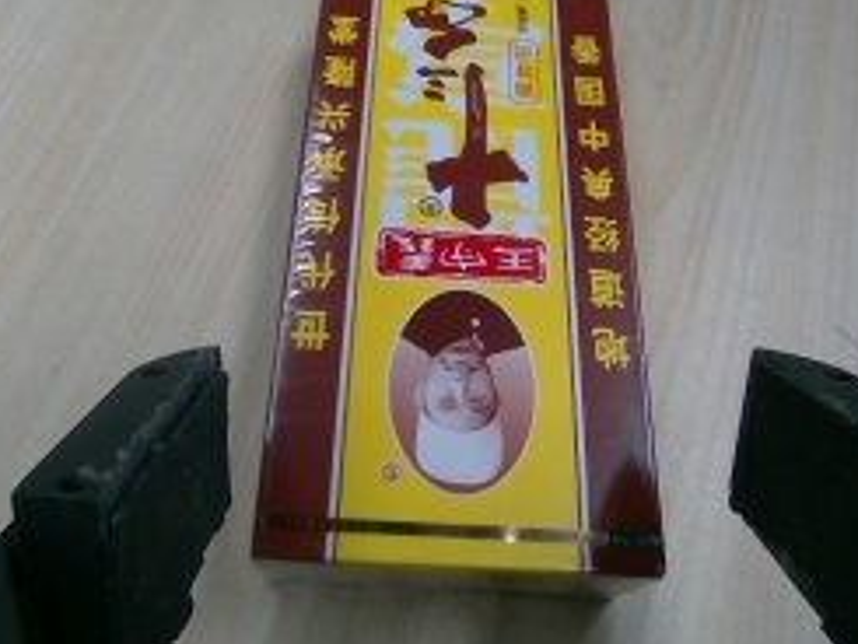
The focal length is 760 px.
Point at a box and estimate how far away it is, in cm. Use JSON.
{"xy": [460, 442], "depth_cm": 11.2}
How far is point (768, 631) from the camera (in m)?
0.129
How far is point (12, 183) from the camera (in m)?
0.156
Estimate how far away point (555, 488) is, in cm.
11.0
